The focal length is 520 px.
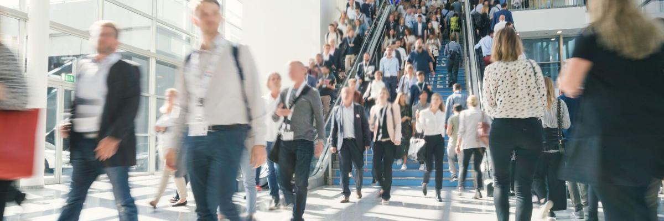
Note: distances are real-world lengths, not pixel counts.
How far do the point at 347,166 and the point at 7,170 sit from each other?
524cm

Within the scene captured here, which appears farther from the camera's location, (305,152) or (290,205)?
(290,205)

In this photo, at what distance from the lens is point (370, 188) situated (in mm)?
9219

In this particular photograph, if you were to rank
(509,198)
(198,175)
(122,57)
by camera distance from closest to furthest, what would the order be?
(198,175)
(122,57)
(509,198)

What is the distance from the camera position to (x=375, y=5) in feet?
60.6

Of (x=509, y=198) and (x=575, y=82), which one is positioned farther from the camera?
(x=509, y=198)

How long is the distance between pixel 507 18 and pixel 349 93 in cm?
685

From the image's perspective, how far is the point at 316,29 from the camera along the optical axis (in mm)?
17328

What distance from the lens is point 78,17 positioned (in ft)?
39.6

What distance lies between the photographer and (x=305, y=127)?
5180 millimetres

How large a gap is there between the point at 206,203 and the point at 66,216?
4.06 feet

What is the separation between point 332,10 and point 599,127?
17523 millimetres

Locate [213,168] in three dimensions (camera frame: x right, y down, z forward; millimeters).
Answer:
(-538, 263, 2371)

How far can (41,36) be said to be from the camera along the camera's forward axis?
9547 mm

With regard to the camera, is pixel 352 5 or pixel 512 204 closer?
pixel 512 204

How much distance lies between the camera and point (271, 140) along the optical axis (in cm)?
659

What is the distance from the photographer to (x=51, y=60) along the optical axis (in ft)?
38.4

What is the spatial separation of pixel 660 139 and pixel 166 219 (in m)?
4.96

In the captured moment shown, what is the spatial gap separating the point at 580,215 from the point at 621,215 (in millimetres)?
4325

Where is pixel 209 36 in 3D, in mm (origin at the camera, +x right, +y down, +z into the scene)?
(-589, -355, 2504)

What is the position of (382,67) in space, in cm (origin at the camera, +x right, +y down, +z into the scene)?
(118, -101, 1212)

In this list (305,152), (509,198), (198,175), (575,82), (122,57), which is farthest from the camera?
(509,198)

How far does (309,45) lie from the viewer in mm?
17297
